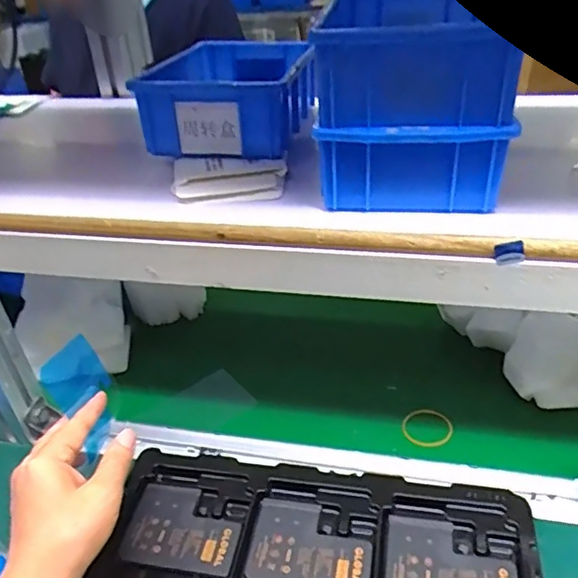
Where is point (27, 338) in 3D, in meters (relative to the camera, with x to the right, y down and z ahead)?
(-0.276, 0.052, 0.598)

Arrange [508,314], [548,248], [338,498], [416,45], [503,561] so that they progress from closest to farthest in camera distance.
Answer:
1. [416,45]
2. [548,248]
3. [503,561]
4. [338,498]
5. [508,314]

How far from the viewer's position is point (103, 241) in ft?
1.413

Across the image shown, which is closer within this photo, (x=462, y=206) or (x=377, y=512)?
(x=462, y=206)

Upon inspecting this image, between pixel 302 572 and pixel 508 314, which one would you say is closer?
pixel 302 572

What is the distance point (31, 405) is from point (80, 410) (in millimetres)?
152

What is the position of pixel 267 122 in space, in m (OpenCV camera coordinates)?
(-0.017, -0.129, 0.439)

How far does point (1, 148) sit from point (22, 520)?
1.526 feet

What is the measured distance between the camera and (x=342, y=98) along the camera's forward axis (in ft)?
1.149

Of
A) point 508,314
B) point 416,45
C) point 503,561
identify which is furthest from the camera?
point 508,314

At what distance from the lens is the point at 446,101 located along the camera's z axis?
1.132 feet

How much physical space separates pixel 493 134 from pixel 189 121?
236 millimetres

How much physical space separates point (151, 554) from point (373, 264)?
27.1 centimetres

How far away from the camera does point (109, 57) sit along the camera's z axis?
0.619 meters

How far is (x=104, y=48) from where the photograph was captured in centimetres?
61.8

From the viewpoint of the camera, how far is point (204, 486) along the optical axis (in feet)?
1.543

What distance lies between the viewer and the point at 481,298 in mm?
391

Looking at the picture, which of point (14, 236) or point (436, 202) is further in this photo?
point (14, 236)

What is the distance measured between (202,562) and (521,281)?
0.996ft

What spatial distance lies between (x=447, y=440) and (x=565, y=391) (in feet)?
0.397

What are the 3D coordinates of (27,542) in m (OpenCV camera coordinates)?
(-0.164, 0.159, 0.355)

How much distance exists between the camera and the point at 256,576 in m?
0.407

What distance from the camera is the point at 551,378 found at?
0.534 metres
